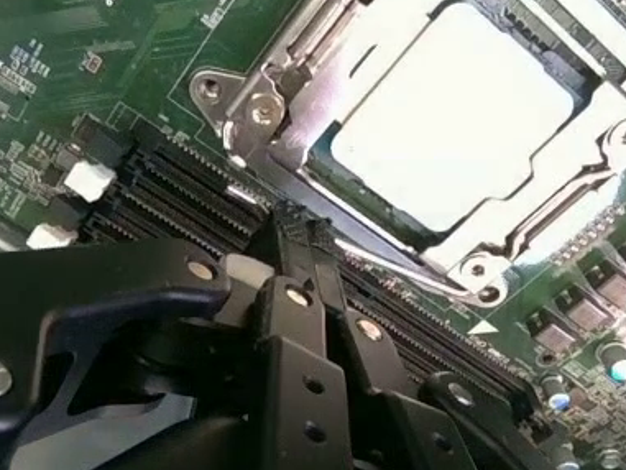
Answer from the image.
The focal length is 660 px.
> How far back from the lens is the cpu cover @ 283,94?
approximately 14.9 cm
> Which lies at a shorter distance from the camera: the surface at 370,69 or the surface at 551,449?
the surface at 370,69
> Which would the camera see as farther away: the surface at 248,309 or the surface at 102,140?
the surface at 102,140
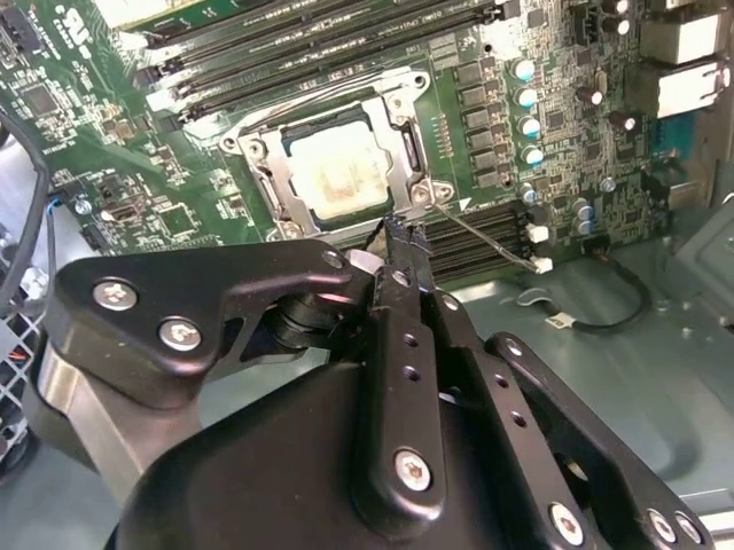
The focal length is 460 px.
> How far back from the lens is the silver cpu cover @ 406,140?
approximately 21.3 cm
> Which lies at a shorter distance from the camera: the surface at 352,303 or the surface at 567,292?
the surface at 352,303
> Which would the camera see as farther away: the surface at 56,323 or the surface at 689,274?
the surface at 689,274
